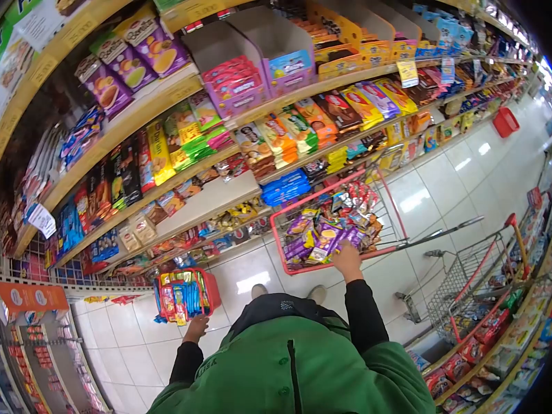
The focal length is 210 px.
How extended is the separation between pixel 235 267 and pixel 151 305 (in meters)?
0.65

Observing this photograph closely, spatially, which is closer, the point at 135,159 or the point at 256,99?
the point at 256,99

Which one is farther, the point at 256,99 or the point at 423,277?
the point at 423,277

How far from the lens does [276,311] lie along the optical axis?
0.40m

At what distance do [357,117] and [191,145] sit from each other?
17.56 inches

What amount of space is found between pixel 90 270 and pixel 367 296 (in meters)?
1.02

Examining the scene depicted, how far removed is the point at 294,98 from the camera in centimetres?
40.6

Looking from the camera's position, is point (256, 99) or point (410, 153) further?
point (410, 153)

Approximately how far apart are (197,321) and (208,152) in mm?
444

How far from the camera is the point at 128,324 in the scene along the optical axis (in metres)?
1.11

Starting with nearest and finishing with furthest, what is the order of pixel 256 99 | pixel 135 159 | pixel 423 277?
pixel 256 99
pixel 135 159
pixel 423 277

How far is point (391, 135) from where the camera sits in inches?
31.74

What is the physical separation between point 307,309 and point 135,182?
1.580 feet

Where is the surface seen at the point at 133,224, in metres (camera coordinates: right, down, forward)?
(-0.524, 0.063, 0.654)

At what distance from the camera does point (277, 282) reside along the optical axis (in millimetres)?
1184

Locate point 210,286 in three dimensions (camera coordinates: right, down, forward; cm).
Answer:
(-34.3, 42.2, 103.8)

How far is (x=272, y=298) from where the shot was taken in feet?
1.39

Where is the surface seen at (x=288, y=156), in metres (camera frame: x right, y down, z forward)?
(0.036, -0.136, 0.566)

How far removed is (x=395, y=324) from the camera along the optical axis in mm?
938

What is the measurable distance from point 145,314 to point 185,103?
1.38 metres

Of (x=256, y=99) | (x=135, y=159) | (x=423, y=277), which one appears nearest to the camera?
(x=256, y=99)

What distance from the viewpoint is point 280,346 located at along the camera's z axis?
0.24 m

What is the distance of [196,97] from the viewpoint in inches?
16.46
